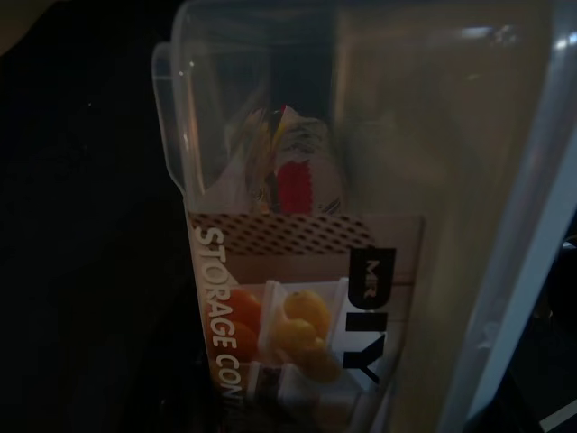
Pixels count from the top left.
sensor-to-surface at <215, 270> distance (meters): 0.058
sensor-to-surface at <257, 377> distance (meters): 0.062
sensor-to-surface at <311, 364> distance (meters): 0.061
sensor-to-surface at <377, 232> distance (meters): 0.056
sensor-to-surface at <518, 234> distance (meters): 0.118
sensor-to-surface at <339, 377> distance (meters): 0.061
